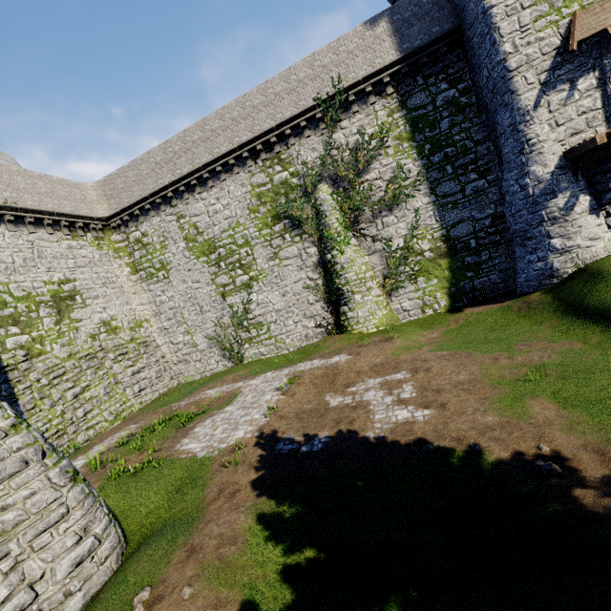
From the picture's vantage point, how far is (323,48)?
55.6ft

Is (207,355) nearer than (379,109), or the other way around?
(379,109)

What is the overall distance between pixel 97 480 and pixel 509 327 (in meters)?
16.9

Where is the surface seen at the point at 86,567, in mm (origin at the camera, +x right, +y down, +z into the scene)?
(-4606, 5509, 6422)

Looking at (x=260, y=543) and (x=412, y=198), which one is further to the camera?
(x=412, y=198)

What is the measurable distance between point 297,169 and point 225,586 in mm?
18939

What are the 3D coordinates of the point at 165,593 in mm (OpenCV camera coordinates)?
(-2405, 4950, 5254)

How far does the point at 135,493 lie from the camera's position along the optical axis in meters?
9.21

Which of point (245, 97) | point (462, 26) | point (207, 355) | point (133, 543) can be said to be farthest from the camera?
point (207, 355)

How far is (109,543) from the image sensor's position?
6.96 metres

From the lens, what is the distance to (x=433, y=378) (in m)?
10.8

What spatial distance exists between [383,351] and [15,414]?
12.7 metres

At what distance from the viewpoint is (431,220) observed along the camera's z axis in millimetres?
17484

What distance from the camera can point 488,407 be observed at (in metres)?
8.26

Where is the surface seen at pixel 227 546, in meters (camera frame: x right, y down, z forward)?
(-1.53, 4.74, 6.01)

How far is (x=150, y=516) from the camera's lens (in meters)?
8.35

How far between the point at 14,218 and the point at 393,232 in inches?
838

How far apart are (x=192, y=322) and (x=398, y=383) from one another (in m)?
16.1

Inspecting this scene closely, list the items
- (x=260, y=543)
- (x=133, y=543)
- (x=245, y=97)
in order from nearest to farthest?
(x=260, y=543) < (x=133, y=543) < (x=245, y=97)

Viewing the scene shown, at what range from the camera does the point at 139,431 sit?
45.7ft

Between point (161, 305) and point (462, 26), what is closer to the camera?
point (462, 26)

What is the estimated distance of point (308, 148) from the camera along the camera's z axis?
18438mm

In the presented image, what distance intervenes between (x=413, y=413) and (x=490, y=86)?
15.8 metres
